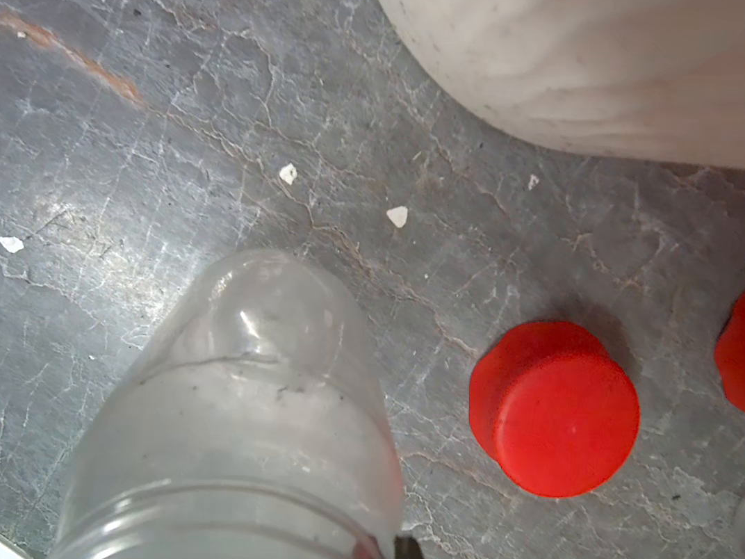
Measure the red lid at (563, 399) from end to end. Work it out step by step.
True size ≈ 6.2 cm
Endpoints: (497, 462), (609, 357)
Size in pixels = sqrt((609 - 497)^2 + (462 - 357)^2) = 154 px
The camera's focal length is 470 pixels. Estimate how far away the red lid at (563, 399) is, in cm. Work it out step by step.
Distance from the camera = focal length * true size / size in pixels = 470 * 6.2 / 154 = 18.9 cm
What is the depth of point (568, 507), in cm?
24.5
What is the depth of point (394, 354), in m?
0.216
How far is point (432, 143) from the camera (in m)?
0.195
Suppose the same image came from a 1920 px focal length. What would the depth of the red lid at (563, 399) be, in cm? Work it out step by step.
Distance from the camera = focal length * true size / size in pixels = 1920 * 6.2 / 154 = 77.3 cm
